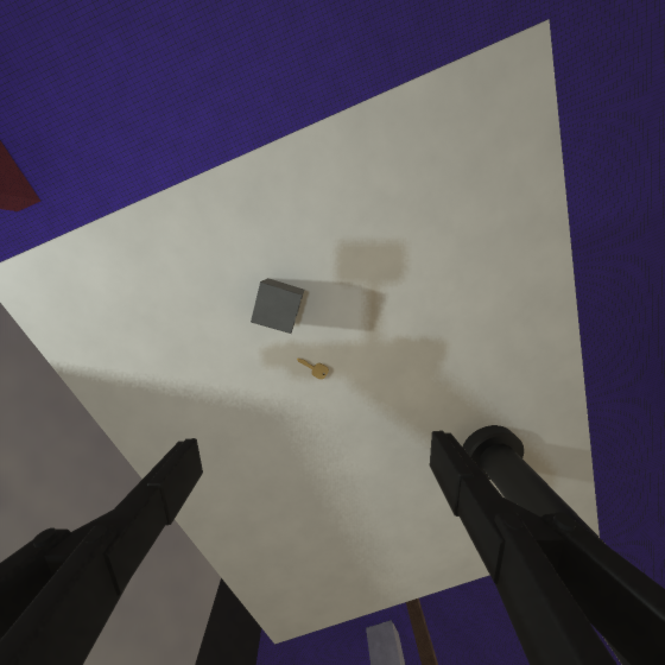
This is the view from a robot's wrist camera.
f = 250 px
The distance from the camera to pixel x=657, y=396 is 152 centimetres.
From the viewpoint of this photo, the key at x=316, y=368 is 35 centimetres away.
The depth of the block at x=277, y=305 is 28 centimetres.
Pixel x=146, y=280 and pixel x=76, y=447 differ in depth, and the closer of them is pixel x=146, y=280.
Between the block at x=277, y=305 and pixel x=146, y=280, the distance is 17 centimetres.
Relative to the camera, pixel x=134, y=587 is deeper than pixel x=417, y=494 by 7 centimetres.
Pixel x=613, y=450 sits 163 centimetres from the camera.
